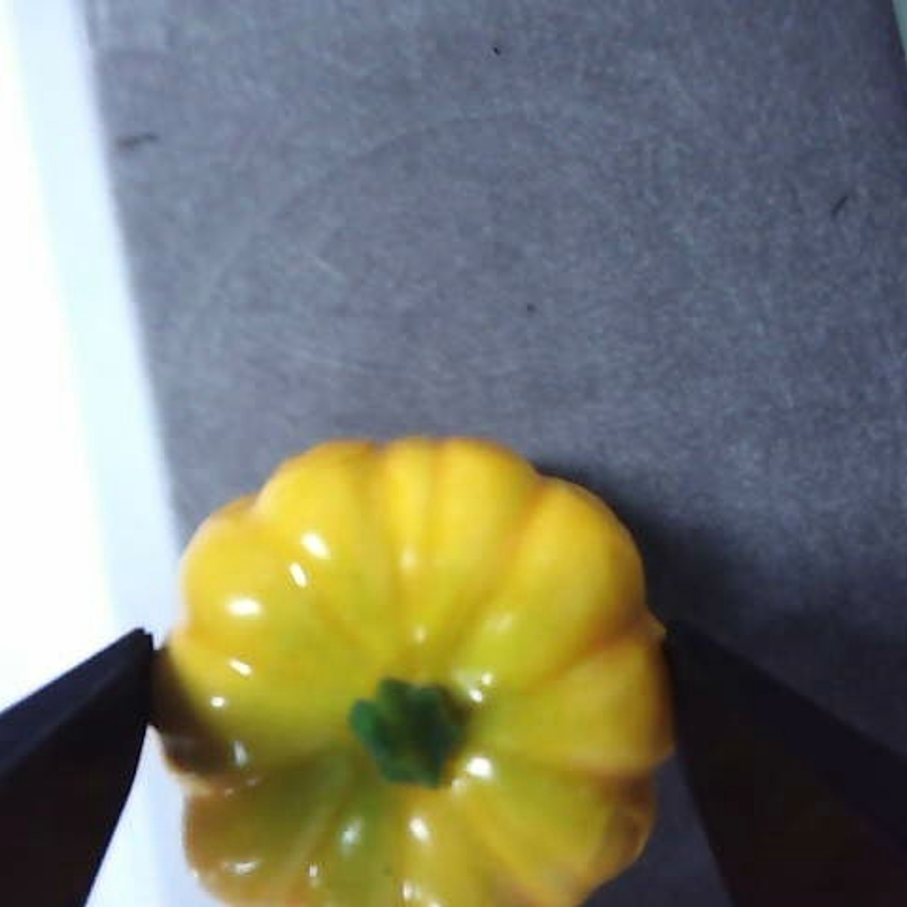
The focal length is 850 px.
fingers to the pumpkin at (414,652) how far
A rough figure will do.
~2cm
